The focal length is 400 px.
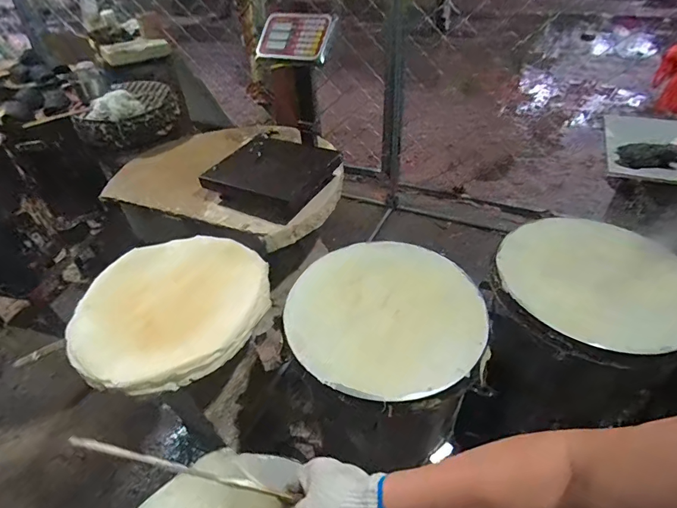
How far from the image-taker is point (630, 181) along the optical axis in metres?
1.048

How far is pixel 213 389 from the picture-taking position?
0.954 m

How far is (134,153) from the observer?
170.3 centimetres

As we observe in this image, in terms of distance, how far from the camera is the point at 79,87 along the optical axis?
175.6 centimetres

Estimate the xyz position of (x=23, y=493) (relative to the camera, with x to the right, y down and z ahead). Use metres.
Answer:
(-1.127, 0.856, 1.445)

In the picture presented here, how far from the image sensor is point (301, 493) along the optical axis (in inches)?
18.66

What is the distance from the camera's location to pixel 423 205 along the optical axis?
2622 mm

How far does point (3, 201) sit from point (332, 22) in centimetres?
152.9

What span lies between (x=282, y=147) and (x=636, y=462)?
1287mm

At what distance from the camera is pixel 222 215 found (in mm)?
1259

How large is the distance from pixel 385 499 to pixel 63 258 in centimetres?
207.8

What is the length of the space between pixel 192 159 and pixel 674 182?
5.174ft

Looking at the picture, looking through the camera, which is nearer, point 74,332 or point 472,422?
point 74,332

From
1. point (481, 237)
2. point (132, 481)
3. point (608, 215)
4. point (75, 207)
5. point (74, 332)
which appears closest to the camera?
point (74, 332)

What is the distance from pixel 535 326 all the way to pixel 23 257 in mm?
1983

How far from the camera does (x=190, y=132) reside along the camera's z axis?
2574 mm

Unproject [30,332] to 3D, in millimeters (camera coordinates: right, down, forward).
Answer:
(-1509, 383, 1976)

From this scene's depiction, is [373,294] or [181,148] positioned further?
[181,148]

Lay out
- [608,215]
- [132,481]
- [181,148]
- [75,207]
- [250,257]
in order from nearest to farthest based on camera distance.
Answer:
1. [250,257]
2. [608,215]
3. [132,481]
4. [181,148]
5. [75,207]

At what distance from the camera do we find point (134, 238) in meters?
2.307

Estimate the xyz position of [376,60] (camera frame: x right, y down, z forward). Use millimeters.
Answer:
(254, -1278, 2674)

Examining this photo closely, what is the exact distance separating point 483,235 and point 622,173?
1417 mm

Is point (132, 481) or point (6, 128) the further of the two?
point (6, 128)
